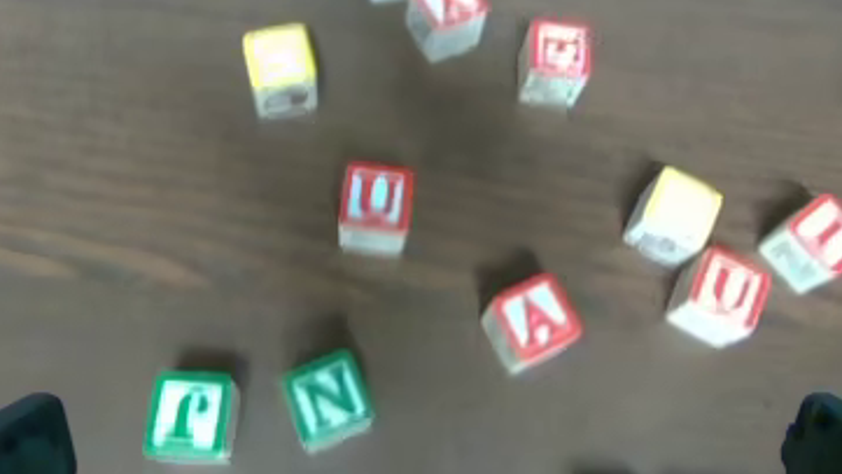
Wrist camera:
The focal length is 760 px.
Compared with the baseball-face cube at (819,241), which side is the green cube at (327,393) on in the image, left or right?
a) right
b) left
b) left
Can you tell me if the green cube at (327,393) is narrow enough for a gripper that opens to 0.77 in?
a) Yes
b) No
b) No
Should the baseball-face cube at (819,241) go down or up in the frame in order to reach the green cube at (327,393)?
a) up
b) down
b) down
